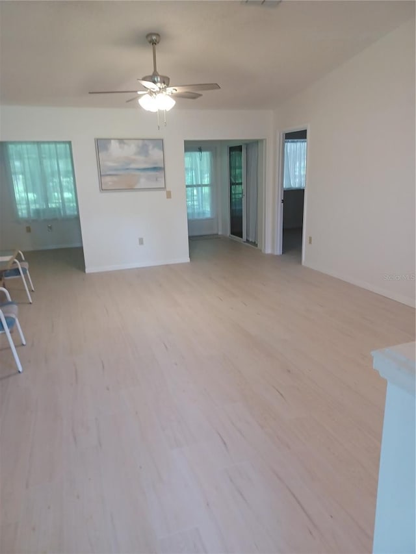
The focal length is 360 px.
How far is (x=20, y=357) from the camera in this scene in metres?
2.98

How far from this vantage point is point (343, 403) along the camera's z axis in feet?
7.42

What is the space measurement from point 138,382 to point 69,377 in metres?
0.54

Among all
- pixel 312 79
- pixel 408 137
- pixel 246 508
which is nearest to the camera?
pixel 246 508

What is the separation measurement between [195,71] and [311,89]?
187cm

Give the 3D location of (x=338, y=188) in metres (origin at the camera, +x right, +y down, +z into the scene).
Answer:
(1.70, -1.16, 4.70)

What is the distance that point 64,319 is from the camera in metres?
3.80

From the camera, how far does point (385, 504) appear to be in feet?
2.61

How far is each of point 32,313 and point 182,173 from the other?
312 centimetres

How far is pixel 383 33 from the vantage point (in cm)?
357

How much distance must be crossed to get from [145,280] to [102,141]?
2.16 metres

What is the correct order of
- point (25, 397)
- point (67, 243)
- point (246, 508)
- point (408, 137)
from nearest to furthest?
point (246, 508), point (25, 397), point (408, 137), point (67, 243)

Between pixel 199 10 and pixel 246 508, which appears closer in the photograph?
pixel 246 508

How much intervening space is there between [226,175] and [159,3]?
5.60 metres

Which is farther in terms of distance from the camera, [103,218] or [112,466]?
[103,218]

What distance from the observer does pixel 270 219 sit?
252 inches

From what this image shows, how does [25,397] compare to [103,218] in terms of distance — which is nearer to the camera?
[25,397]

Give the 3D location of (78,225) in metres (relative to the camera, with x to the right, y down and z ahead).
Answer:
(-2.81, -1.13, 7.85)

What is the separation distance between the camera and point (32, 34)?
2.94 metres

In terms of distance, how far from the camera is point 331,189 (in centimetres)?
485

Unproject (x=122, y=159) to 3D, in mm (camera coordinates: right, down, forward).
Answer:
(-1284, -1767, 5441)

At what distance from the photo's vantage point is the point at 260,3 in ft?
8.57

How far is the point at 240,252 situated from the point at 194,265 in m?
1.16
